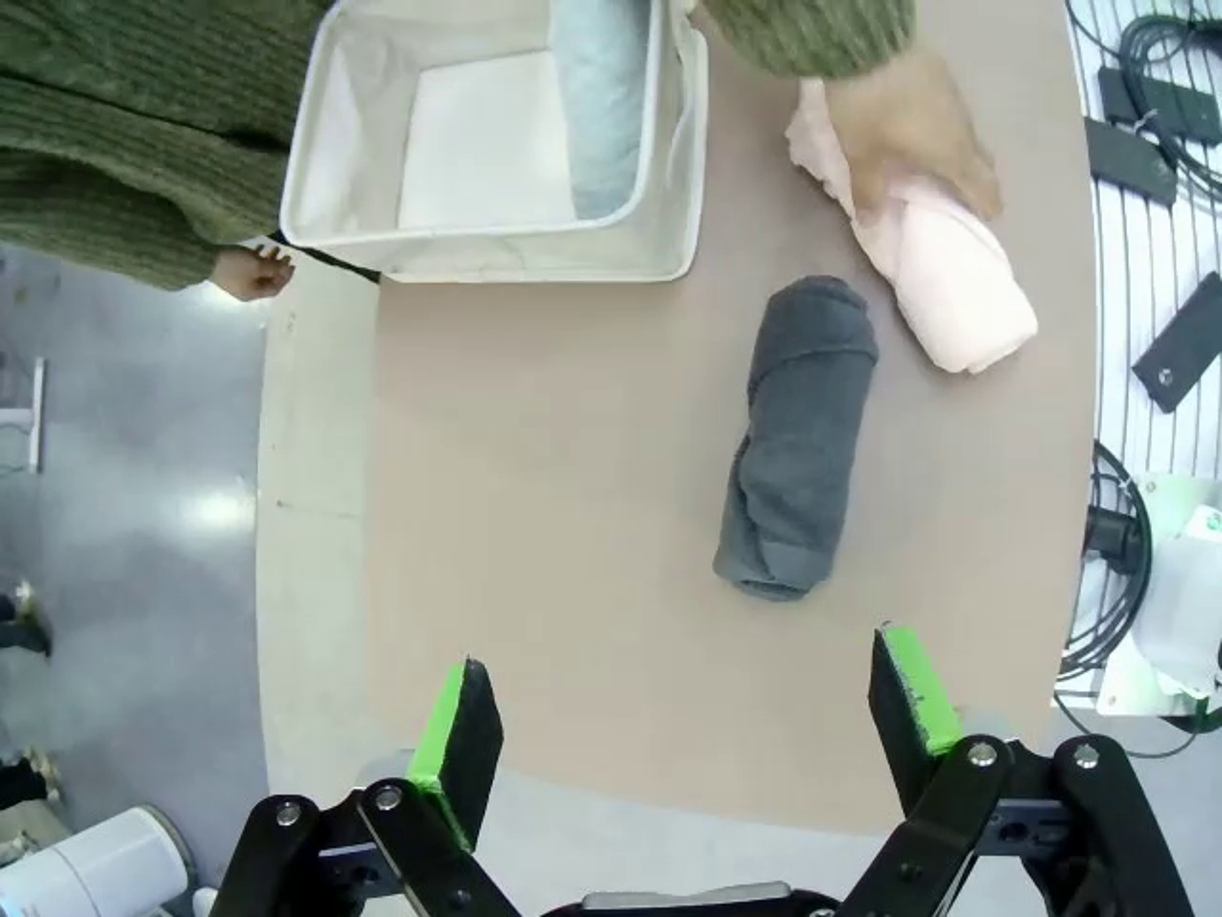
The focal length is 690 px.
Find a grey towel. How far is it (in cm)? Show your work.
Position in the image: (816, 352)
Edges: (767, 596), (829, 278)
Span in pixels = √((829 - 767)² + (596 - 278)²) = 324 px
Actual span ≈ 20.8 cm
Depth = focal length × actual span / span in pixels = 690 × 20.8 / 324 = 44.3 cm
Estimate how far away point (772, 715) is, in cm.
50.0
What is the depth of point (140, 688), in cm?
204.4
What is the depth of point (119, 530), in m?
2.036
